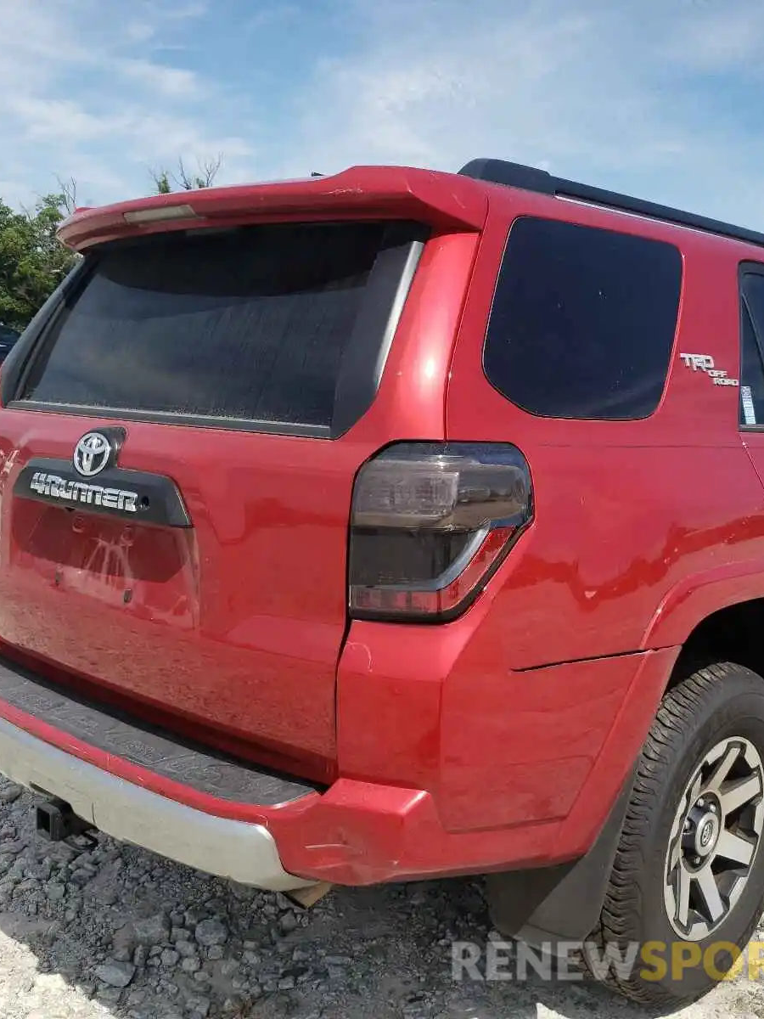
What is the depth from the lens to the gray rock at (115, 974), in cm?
248.0
